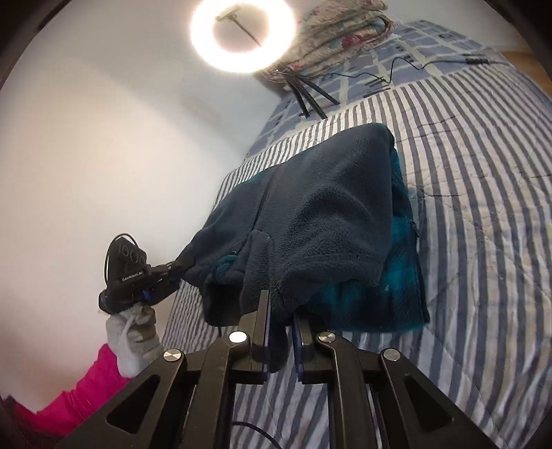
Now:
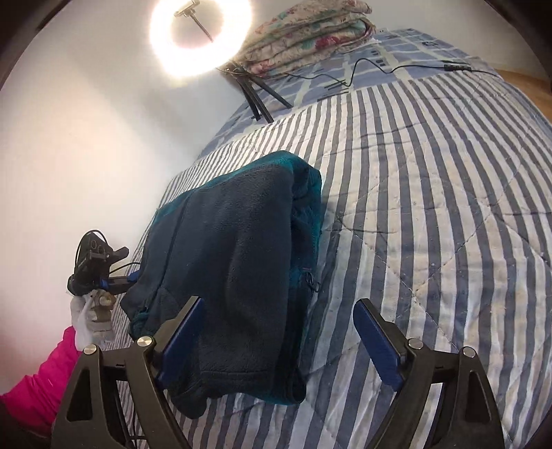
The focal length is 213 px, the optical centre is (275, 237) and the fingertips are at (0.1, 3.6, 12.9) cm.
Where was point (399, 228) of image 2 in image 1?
[465, 192]
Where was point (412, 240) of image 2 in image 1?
[475, 199]
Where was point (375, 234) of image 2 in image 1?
[450, 197]
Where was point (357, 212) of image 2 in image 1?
[433, 184]
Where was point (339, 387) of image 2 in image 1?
[451, 309]
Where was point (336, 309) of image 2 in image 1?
[436, 252]
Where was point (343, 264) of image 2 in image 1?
[433, 220]
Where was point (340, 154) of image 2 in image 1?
[405, 142]
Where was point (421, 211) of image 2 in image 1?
[476, 179]
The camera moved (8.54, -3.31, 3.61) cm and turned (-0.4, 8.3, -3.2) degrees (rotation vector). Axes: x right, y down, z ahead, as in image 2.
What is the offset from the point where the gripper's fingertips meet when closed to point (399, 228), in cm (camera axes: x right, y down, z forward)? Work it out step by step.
In image 1: (465, 192)
Lens distortion: too large to triangulate
Depth: about 15.3 cm
Right of the camera: about 10.1 cm
Down from the camera: about -0.7 cm
From the fingertips = (right, down, depth) - fingertips = (10.1, -0.7, 15.3) - (0.1, 3.6, 12.9) = (10.0, -4.3, 2.4) cm
Between the fingers? no
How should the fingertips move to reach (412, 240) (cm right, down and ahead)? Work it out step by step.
In image 1: (475, 199)
Lens distortion: too large to triangulate
Depth: about 14.2 cm
Right of the camera: about 10.7 cm
Down from the camera: about 0.2 cm
From the fingertips = (right, down, depth) - fingertips = (10.7, 0.2, 14.2) - (0.1, 3.6, 12.9) = (10.6, -3.4, 1.3) cm
Between the fingers? no
